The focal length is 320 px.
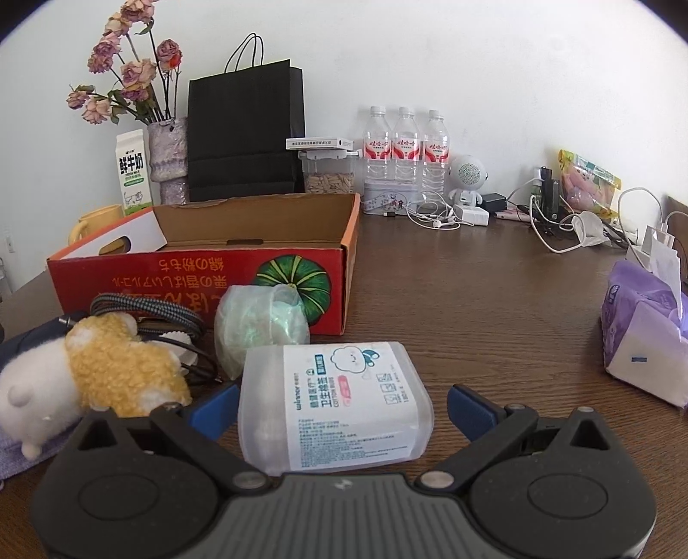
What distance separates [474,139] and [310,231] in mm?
466

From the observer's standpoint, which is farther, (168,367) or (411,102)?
(411,102)

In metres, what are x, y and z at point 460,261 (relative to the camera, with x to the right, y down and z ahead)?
(0.145, -0.062, 0.380)

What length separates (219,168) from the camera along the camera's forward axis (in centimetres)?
59.5

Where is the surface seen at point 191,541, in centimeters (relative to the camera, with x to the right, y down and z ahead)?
(-2.4, 3.7, 3.7)

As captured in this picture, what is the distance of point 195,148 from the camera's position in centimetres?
57.7

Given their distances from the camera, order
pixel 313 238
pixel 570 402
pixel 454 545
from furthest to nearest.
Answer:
pixel 313 238 → pixel 570 402 → pixel 454 545

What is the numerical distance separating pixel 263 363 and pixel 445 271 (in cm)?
27.0

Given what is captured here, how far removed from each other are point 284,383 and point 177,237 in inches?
16.15

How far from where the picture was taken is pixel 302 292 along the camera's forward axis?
0.727 ft

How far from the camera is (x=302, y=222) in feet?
1.37

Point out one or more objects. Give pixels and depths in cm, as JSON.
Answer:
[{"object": "red box", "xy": [201, 275], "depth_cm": 22.0}]

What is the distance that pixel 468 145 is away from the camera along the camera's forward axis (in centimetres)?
60.7

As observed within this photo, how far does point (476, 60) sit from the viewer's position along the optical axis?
499 mm

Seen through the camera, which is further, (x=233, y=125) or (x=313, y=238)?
(x=233, y=125)

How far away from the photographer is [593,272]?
0.38m

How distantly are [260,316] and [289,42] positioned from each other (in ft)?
2.33

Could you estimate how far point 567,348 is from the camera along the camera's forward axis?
8.73 inches
